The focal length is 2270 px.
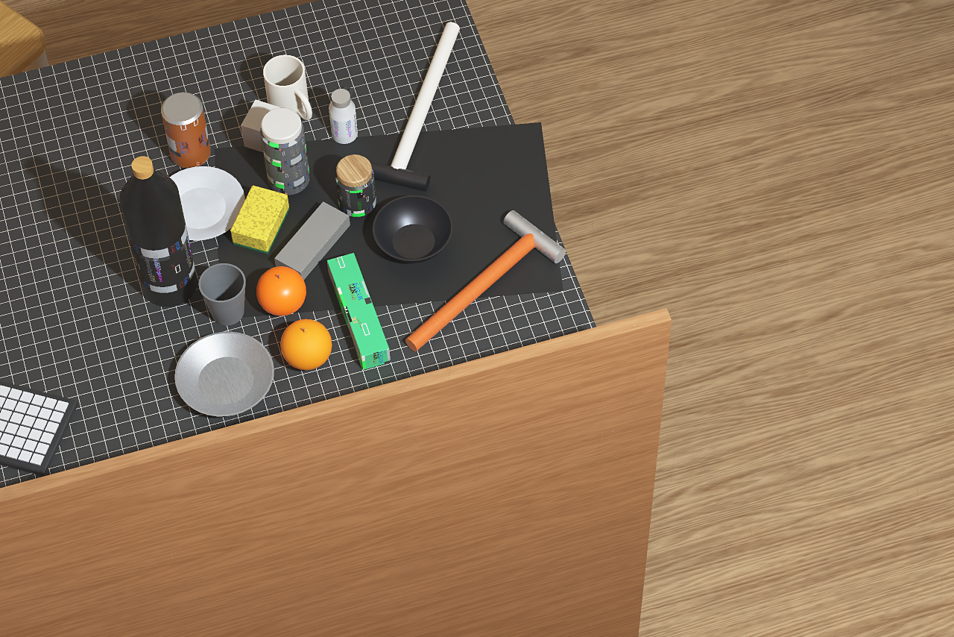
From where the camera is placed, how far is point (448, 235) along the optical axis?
3.559 m

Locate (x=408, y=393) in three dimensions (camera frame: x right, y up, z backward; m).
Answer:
(-0.091, -0.099, -3.002)

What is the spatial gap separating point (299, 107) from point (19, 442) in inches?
28.88

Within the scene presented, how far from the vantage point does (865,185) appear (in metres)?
4.703

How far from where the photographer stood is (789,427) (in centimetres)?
439.3

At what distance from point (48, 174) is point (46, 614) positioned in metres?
0.812

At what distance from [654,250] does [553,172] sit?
0.934 ft

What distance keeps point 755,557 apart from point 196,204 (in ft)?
4.286

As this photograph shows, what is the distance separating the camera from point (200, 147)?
364.2 centimetres

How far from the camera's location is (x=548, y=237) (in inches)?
140.36

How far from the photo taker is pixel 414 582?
3.467 m

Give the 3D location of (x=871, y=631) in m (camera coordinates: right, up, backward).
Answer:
(0.723, -0.573, -4.157)

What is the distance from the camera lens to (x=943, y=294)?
4.554m

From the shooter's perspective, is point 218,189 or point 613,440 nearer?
point 613,440

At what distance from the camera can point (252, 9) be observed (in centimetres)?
498.6

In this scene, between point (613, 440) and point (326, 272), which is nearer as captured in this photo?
point (613, 440)

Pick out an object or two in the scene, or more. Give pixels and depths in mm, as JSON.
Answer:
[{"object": "mug", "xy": [287, 85], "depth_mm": 3747}, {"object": "box", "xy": [358, 311], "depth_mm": 3475}]

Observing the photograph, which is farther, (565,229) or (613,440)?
(565,229)
